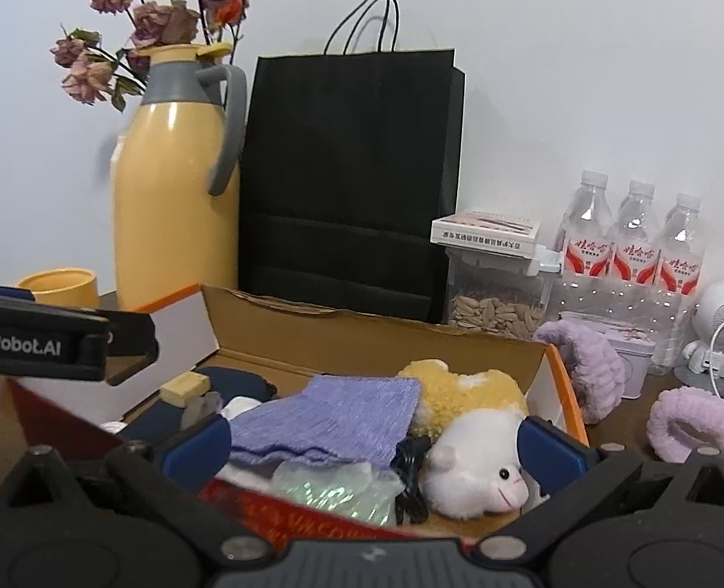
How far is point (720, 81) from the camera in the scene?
14.84 inches

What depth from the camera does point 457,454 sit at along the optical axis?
0.231 metres

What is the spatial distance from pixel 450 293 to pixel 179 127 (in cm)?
32.1

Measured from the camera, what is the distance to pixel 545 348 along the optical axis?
33.0 cm

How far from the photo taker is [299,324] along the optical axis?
15.27 inches

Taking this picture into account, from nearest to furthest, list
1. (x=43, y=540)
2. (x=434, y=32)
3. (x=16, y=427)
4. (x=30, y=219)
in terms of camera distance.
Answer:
(x=43, y=540) < (x=16, y=427) < (x=434, y=32) < (x=30, y=219)

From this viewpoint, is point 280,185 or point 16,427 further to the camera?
point 280,185

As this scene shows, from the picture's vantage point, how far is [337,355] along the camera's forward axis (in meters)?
0.385

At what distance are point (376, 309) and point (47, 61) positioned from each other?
3.340 ft

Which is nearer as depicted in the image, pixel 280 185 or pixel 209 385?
pixel 209 385

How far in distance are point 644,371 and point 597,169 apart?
250mm

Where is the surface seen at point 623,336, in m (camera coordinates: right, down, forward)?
(0.265, 0.041, 0.390)

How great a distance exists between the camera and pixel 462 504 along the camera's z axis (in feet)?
0.710

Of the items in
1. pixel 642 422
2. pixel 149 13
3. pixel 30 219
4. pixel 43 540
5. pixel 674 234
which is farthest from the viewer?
pixel 30 219

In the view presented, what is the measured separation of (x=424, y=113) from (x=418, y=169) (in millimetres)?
59

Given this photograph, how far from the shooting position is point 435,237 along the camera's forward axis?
404mm

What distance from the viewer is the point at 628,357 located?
38.5 cm

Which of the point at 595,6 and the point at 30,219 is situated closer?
the point at 595,6

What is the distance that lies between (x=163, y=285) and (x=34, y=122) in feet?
2.818

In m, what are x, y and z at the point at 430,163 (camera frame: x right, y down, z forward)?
(0.068, -0.132, 0.427)

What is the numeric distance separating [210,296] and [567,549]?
1.308ft

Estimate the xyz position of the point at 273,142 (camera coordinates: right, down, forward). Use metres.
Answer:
(-0.106, -0.182, 0.501)

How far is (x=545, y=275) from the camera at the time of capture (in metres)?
0.404
